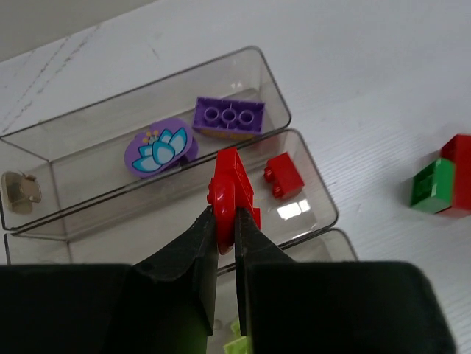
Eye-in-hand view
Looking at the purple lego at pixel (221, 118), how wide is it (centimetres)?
3.5 centimetres.
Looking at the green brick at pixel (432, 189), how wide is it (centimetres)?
3.5 centimetres.
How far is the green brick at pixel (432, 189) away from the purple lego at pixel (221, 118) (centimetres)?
18.1 centimetres.
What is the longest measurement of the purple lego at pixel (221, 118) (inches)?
2.5 inches.
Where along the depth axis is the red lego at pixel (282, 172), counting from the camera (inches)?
9.2 inches.
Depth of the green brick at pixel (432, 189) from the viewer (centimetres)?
21.5 centimetres.
